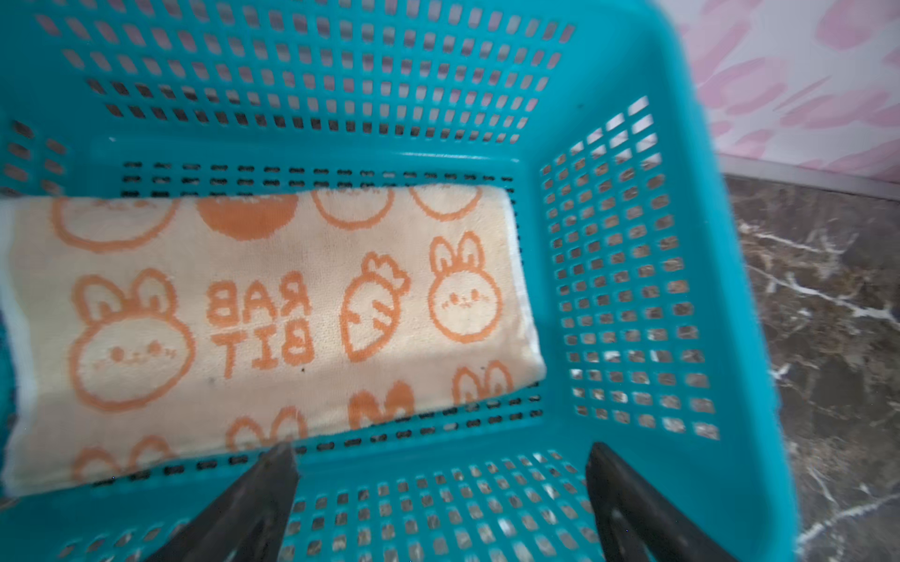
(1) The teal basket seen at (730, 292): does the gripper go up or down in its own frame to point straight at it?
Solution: Up.
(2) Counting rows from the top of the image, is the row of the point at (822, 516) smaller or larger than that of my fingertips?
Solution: Larger.
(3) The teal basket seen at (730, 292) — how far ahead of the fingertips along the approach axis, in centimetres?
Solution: Approx. 5.8 cm.
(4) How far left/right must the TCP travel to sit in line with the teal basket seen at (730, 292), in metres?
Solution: Right: 0.130 m.
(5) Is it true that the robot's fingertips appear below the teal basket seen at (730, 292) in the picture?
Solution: Yes.
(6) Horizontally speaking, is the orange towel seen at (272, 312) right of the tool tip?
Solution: No.
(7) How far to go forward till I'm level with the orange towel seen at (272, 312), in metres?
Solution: Approx. 0.085 m.
